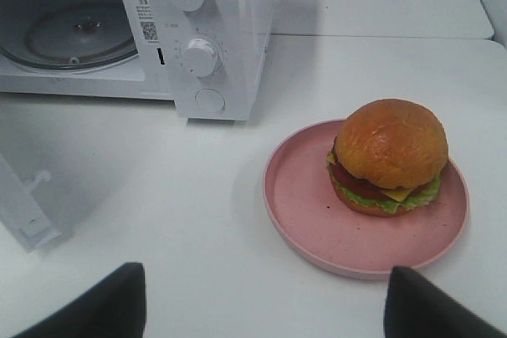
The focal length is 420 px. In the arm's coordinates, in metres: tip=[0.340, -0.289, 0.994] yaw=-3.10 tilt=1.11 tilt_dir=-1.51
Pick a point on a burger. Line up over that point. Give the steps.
Burger: at (389, 156)
Spot straight below the gripper: below the image
Offset right in the image ≈ 0.108 m
Offset up in the image ≈ 0.217 m
Image right, in the arm's axes = (cos(yaw), sin(yaw)) = (cos(-3.10), sin(-3.10)) = (-0.999, -0.042)
Image up, in the arm's axes = (-sin(yaw), cos(yaw)) = (0.042, -0.999)
Move = offset right × image right + offset up × image up = 0.108 × (-0.999, -0.042) + 0.217 × (0.042, -0.999) = (-0.099, -0.221) m
Target = tip + move = (0.340, -0.289) + (-0.099, -0.221) = (0.241, -0.510) m
Length of the move = √((-0.099)² + (-0.221)²) = 0.242 m
Lined up to begin with (within 0.02 m)? 0.242 ≥ 0.02, so no
